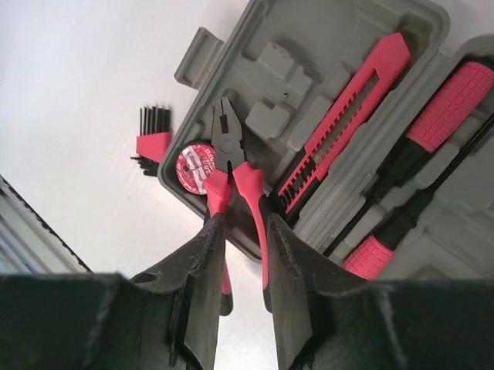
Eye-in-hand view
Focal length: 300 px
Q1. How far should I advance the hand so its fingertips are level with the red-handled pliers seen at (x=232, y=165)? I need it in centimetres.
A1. about 7 cm

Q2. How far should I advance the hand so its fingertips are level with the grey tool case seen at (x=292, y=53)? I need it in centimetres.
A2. about 13 cm

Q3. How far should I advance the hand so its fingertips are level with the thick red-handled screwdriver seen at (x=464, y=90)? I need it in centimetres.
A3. about 7 cm

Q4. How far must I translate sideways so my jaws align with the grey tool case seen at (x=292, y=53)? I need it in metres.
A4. right 0.03 m

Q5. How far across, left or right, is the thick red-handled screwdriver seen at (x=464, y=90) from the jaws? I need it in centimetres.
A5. right 12 cm

